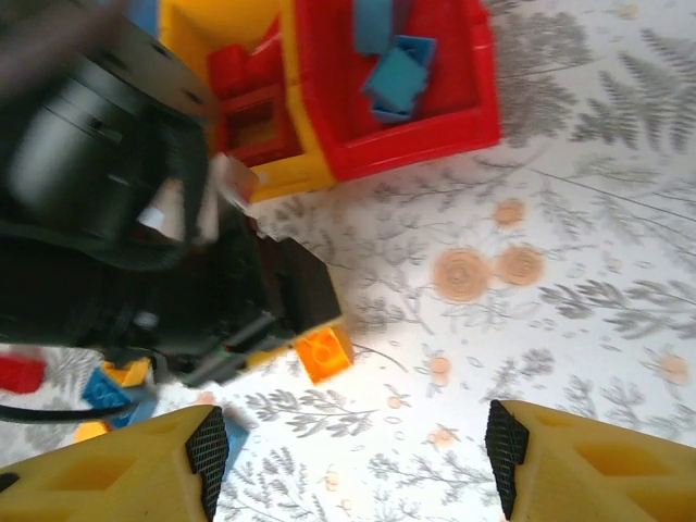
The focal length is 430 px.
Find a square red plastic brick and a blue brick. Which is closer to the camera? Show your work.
Square red plastic brick: at (257, 135), depth ≈ 37.2 cm
Blue brick: at (377, 19), depth ≈ 32.3 cm
Comparison: 32.3 < 37.2
Answer: blue brick
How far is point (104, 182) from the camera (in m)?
0.123
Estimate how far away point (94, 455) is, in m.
0.070
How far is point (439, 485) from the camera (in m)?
0.285
